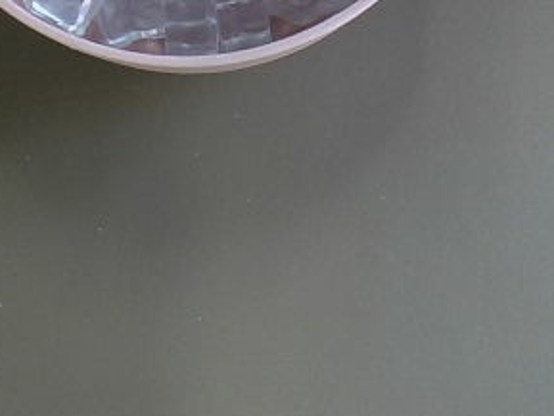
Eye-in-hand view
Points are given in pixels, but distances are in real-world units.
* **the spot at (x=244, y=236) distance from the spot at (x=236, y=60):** 104 mm.
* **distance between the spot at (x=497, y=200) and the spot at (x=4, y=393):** 224 mm.
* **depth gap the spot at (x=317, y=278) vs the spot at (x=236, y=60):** 85 mm.
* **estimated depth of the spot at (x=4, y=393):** 367 mm.
